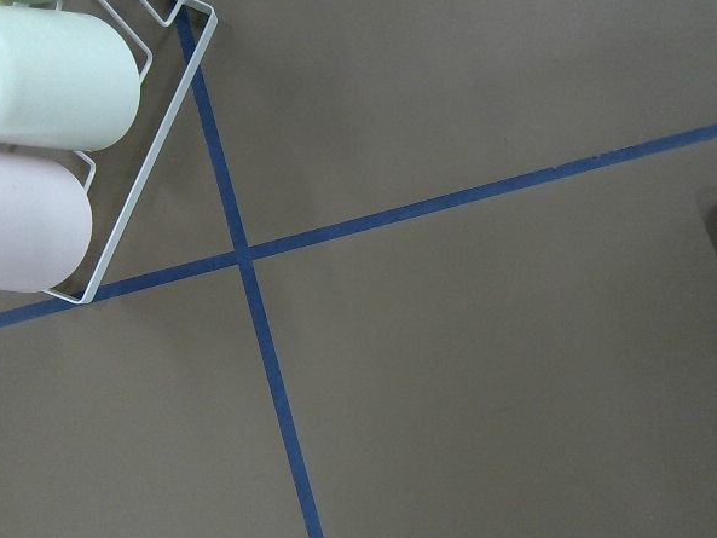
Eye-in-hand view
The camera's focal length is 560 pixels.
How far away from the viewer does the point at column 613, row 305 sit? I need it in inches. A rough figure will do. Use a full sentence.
In this image, the depth of the point at column 613, row 305 is roughly 16 inches.
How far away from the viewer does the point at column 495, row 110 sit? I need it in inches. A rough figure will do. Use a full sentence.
In this image, the depth of the point at column 495, row 110 is roughly 16 inches.
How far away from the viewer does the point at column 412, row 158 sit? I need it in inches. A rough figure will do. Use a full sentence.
In this image, the depth of the point at column 412, row 158 is roughly 16 inches.
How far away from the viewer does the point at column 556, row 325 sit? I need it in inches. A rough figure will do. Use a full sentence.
In this image, the depth of the point at column 556, row 325 is roughly 16 inches.
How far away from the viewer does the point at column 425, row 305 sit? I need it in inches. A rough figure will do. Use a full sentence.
In this image, the depth of the point at column 425, row 305 is roughly 16 inches.
